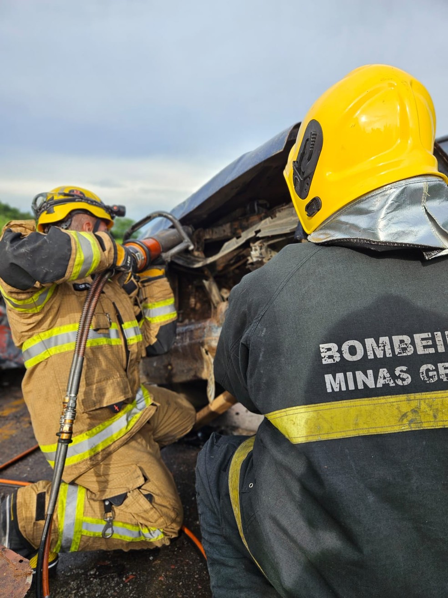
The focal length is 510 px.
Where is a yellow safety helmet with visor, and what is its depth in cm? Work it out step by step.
Position in the image: (71, 203)
Endpoints: (32, 205), (124, 208)
Span in pixels = √((124 - 32)² + (208 - 205)²) = 92 px
Actual span ≈ 33.0 cm
Distance = focal length × actual span / span in pixels = 510 × 33.0 / 92 = 182.9 cm
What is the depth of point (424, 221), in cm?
100.5
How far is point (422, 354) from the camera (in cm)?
97.8
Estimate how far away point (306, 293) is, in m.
1.036
